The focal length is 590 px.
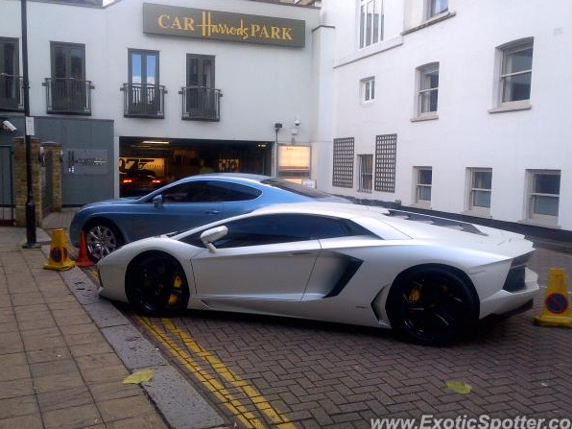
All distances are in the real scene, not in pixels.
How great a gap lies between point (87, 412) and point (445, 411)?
245 cm

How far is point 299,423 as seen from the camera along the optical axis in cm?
391

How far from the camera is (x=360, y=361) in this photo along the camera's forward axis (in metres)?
5.08

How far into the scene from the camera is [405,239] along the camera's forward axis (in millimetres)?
5601

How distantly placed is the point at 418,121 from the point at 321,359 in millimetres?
14168

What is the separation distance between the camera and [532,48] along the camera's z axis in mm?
14064

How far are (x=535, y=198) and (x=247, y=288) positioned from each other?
10235 mm

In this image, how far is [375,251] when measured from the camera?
554cm

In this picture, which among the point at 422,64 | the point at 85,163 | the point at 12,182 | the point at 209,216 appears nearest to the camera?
the point at 209,216

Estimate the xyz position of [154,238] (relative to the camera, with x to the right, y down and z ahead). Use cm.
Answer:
(-147, 27, 660)

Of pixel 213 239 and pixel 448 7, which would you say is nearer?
pixel 213 239

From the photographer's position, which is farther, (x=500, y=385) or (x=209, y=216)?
(x=209, y=216)

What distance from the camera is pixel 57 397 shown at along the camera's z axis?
167 inches

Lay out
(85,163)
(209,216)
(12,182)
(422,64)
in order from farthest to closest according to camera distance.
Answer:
(85,163)
(422,64)
(12,182)
(209,216)

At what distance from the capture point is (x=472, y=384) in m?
4.58

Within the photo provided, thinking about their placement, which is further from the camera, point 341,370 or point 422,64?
point 422,64

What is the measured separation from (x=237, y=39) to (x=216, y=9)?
55.5 inches

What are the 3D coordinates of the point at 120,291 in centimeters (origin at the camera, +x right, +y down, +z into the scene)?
(-184, 86, 662)

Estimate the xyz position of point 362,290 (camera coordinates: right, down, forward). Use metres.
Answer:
(0.72, 0.71, 5.57)

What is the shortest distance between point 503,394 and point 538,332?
189cm

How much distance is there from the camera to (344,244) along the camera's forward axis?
5722 millimetres

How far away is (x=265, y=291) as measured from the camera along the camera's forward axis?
6.00m

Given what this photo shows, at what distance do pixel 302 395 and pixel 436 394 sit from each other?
39.1 inches
